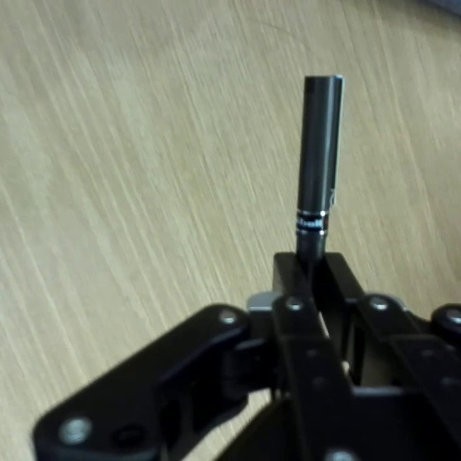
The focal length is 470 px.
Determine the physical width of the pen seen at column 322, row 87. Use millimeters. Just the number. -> 12
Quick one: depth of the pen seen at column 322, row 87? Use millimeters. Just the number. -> 143
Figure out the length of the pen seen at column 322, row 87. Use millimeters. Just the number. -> 63
